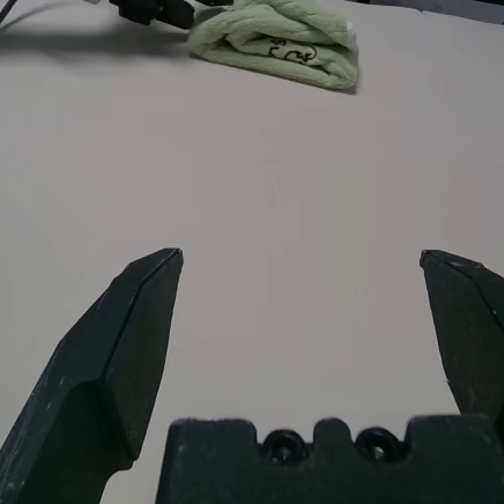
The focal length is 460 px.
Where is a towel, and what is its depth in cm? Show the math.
Location: (276, 30)
Opposite edges: (197, 11), (357, 48)
Apparent size = sqrt((357 - 197)^2 + (48 - 11)^2) = 164 px
Real size: about 16.3 cm
Distance = focal length * real size / apparent size = 460 * 16.3 / 164 = 45.7 cm
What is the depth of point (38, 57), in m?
0.363
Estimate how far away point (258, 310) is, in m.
0.227
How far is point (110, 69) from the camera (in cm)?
37.2
